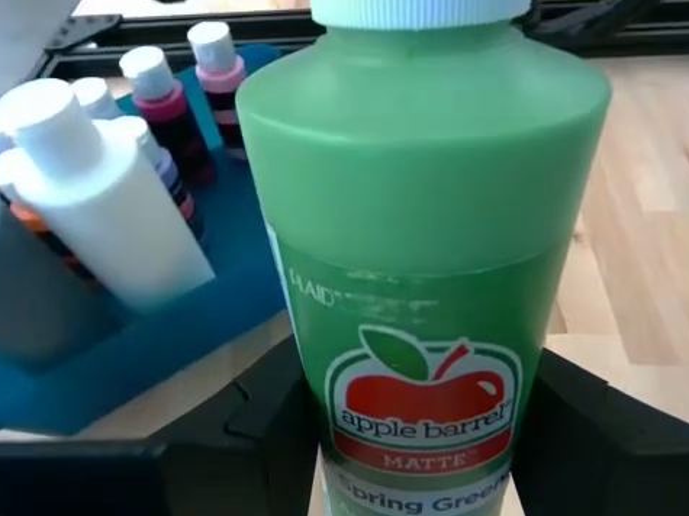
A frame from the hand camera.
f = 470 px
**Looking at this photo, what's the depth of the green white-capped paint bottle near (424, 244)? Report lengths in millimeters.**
52 millimeters

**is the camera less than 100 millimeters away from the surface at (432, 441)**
yes

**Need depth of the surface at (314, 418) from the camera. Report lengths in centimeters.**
8.9 centimeters

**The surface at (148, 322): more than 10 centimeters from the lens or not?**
yes

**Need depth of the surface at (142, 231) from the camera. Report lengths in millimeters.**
209 millimeters

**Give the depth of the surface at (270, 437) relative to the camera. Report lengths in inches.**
2.5 inches

